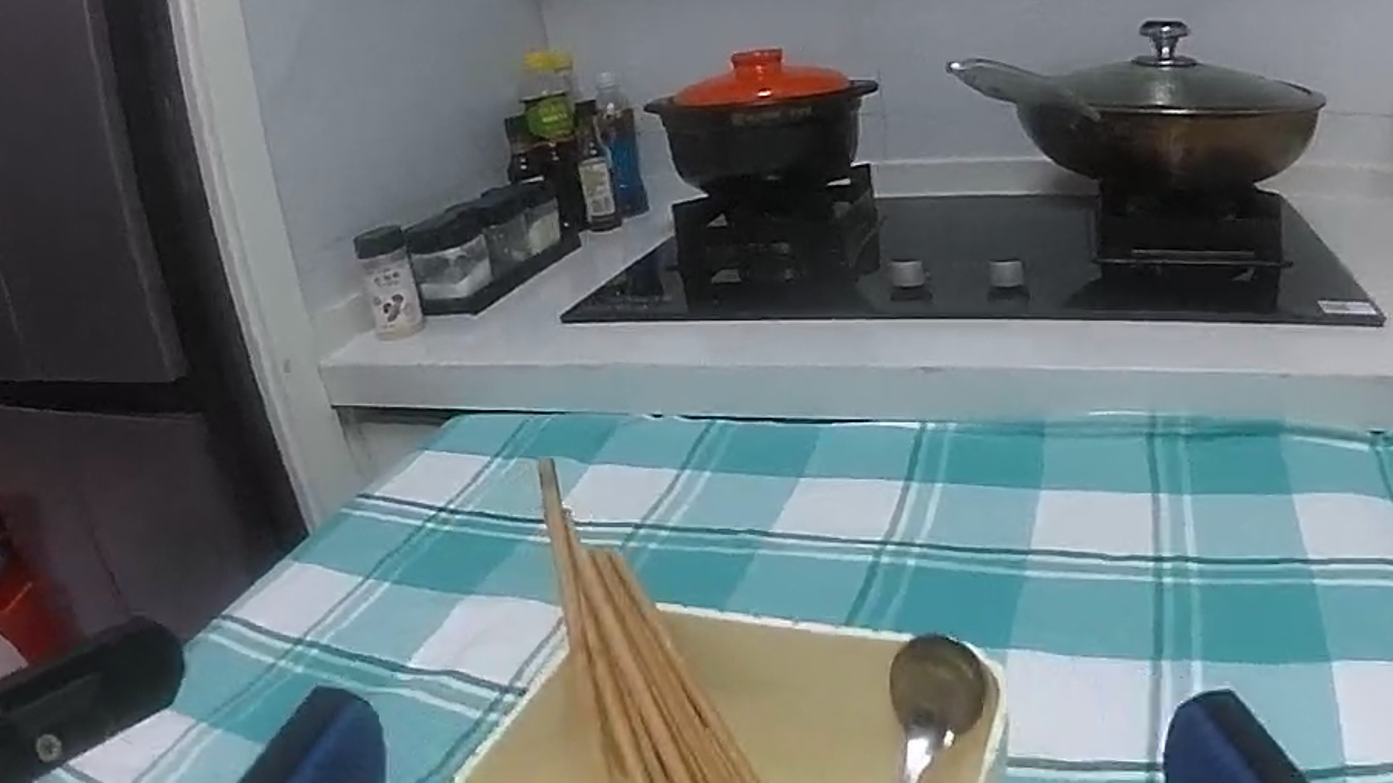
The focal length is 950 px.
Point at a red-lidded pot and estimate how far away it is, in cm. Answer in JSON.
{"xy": [765, 128], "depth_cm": 91.0}
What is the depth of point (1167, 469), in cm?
61.9
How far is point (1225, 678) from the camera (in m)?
0.43
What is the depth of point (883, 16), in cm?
114.2
